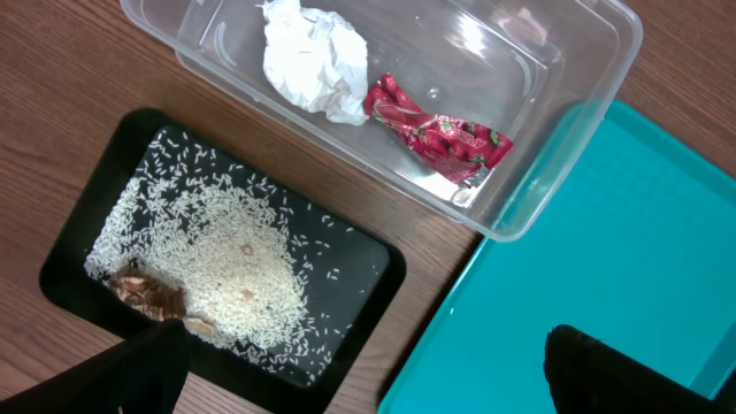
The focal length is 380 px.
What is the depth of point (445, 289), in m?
0.37
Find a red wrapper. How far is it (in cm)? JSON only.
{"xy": [458, 145], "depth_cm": 30.8}
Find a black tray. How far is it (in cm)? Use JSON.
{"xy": [353, 298], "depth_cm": 36.5}
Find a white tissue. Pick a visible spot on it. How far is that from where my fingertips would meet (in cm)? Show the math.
Where the fingertips would meet: at (366, 340), depth: about 9.5 cm
White tissue: at (315, 58), depth: about 30.5 cm
Ahead = object depth - fingertip depth = 30.5 - 9.5 = 21.0 cm
Right of the fingertips: about -4.3 cm
Down from the fingertips: about -15.6 cm
Total distance = sqrt(ahead^2 + right^2 + down^2) = sqrt(21.0^2 + (-4.3)^2 + (-15.6)^2) = 26.5 cm
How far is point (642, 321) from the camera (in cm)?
38.7
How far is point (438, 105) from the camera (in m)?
0.35
